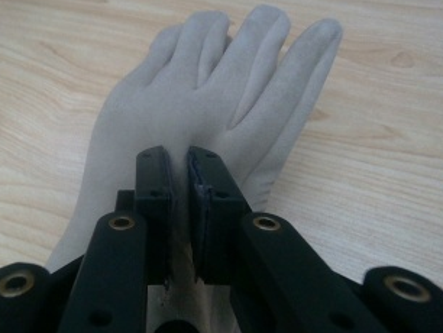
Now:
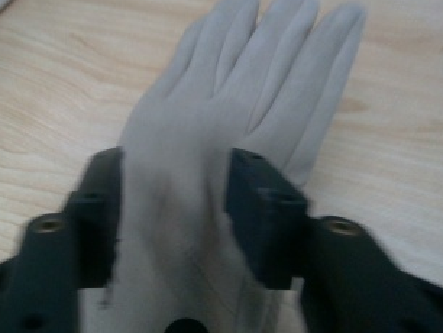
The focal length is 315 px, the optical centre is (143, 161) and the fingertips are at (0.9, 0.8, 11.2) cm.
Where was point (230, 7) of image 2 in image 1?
[206, 19]
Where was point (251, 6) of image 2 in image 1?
[223, 22]
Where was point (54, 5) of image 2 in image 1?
[22, 11]
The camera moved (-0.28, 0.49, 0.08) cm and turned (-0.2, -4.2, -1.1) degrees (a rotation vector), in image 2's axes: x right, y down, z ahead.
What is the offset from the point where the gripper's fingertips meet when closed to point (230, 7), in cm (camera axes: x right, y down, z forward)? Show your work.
Same point in image 1: (206, 19)
Lens distortion: small
With the camera's turn undone = (206, 19) rotated by (0.2, 4.2, 1.1) degrees = (233, 17)
Disparity in y = 17 - 7 = 10 px
Pixels from centre = 17 - 161 = -144 px
Depth = (focal length × move down - pixels from centre × move ahead) / disparity = (315 × 0.49 - (-144) × 0.08) / 10 = (154.35 - (-11.52)) / 10 = 165.87 / 10 = 16.6 cm
Right of the camera = (x - centre x) × depth / focal length = (230 - 143) × 16.6 / 315 = 4.6 cm
Down from the camera = (y - centre y) × depth / focal length = (7 - 161) × 16.6 / 315 = -8.1 cm
From the fingertips = (right, down, depth) - fingertips = (4.6, -8.1, 16.6) - (0.9, 0.8, 11.2) = (3.7, -8.9, 5.4) cm
Would closing now pinch that exact spot? no
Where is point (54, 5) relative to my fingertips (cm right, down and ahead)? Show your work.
Same point in image 1: (22, 11)
Lens distortion: small
With the camera's turn undone = (22, 11) rotated by (0.2, 4.2, 1.1) degrees = (50, 11)
Disparity in y = 11 - 5 = 6 px, too small to triangulate
Depth by eye ≈ 24.7 cm
Right of the camera ≈ -7.0 cm
Down from the camera ≈ -12.4 cm
From the fingertips = (right, down, depth) - fingertips = (-7.0, -12.4, 24.7) - (0.9, 0.8, 11.2) = (-7.9, -13.2, 13.5) cm
Would closing now pinch that exact spot? no
